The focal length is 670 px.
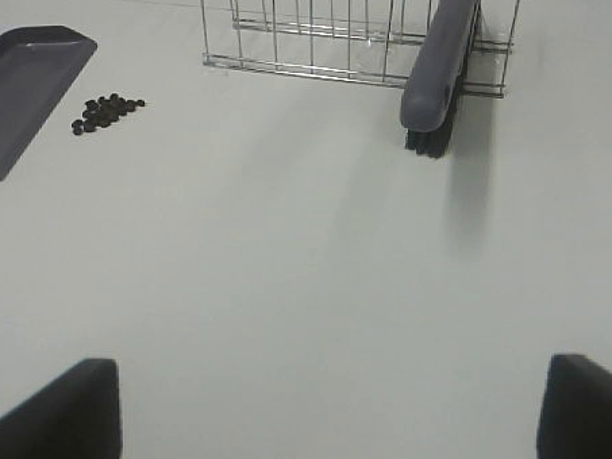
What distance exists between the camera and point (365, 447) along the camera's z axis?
0.386 m

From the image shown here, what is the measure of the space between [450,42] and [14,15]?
50.1cm

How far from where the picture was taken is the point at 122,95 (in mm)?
641

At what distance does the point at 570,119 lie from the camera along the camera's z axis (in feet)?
1.972

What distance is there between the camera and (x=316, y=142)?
589 millimetres

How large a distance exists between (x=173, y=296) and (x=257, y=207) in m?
0.104

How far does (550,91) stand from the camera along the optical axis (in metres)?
0.634

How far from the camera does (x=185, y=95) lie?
0.640 meters

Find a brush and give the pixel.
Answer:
(443, 42)

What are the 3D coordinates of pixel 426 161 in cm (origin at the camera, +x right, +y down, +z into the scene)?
(10.1, -5.7, 56.4)

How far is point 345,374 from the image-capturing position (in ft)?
1.377

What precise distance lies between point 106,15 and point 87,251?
35.6cm

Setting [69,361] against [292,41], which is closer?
[69,361]

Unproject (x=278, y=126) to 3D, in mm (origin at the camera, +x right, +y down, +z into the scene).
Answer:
(-24, -93, 606)

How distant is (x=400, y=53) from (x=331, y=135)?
154 millimetres

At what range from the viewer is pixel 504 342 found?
0.434m

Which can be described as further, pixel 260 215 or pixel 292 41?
pixel 292 41

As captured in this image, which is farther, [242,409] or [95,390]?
[242,409]
